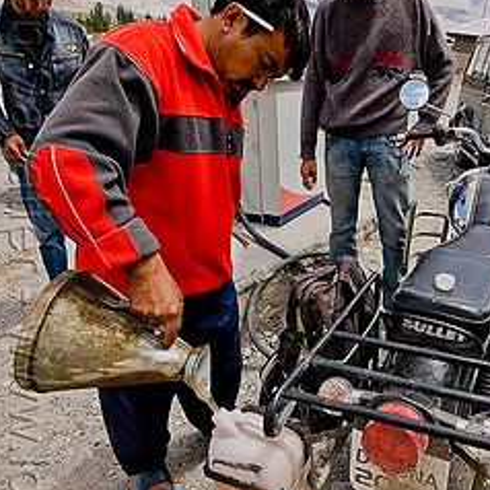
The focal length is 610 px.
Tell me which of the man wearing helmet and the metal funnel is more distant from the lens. man wearing helmet
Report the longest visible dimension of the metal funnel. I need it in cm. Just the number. 38
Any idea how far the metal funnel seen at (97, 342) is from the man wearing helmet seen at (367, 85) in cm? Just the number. 153
